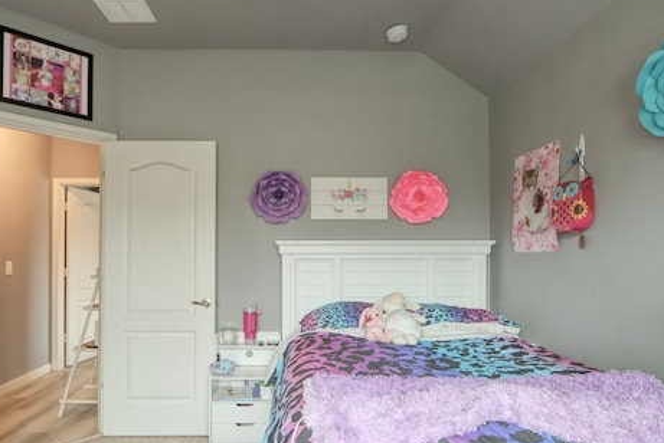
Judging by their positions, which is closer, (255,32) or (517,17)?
(517,17)

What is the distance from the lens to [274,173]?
2958 mm

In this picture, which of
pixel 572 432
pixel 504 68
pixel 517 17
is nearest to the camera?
pixel 572 432

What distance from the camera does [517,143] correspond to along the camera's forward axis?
2791 millimetres

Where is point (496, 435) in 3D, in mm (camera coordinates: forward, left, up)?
(1105, -424, -559)

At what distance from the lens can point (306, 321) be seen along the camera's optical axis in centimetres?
275

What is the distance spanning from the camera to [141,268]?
2.81 m

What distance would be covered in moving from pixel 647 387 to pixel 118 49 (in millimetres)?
3463

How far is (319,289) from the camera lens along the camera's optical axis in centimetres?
293

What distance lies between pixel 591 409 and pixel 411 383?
1.66 feet

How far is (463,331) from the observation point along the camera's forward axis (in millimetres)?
2422

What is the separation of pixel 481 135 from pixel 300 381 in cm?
235

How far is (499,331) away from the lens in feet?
8.07

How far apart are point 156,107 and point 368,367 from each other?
2.38 meters

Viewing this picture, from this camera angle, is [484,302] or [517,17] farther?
[484,302]

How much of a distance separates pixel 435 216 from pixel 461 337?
38.2 inches

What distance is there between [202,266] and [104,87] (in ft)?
4.68

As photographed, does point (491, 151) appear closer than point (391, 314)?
No

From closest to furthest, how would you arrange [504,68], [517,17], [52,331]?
[517,17], [504,68], [52,331]

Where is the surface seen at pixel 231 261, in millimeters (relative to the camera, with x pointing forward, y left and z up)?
(2975, 728, -288)

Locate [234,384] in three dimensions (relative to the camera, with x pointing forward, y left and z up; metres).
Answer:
(2.69, 0.65, -1.08)

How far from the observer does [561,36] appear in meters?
2.31

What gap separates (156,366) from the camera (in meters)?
2.75
